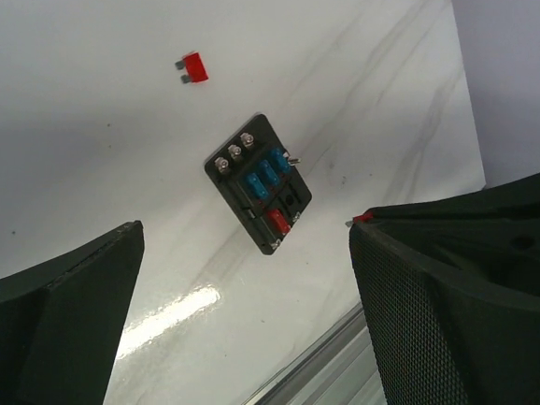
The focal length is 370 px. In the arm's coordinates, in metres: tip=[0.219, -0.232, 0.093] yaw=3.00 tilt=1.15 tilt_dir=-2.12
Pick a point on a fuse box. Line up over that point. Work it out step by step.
Fuse box: pixel (260, 185)
Where the gripper would land: (139, 225)
Offset right in the picture ~ 0.069 m
Offset up in the picture ~ 0.026 m
Picture right, in the arm's axes = (cos(yaw), sin(yaw)) = (cos(3.00), sin(3.00)) = (-0.990, 0.141)
Picture up, in the arm's axes = (-sin(yaw), cos(yaw)) = (-0.141, -0.990)
Move = offset right * picture right + offset up * picture up = 0.069 * (-0.990, 0.141) + 0.026 * (-0.141, -0.990) = (-0.072, -0.016) m
Goal = tip + move = (0.219, -0.232) + (-0.072, -0.016) = (0.147, -0.248) m
Distance to move = sqrt((-0.072)**2 + (-0.016)**2) = 0.074 m
Already lined up (within 0.02 m)? 0.074 >= 0.02, so no
